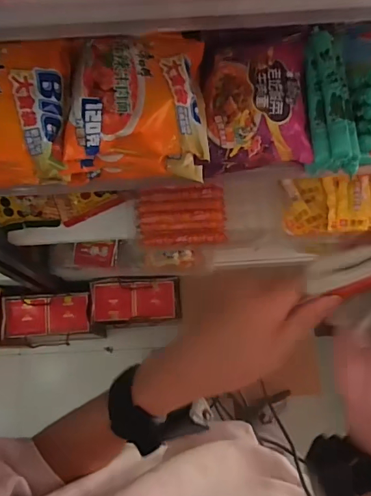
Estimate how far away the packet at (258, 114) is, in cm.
56.5
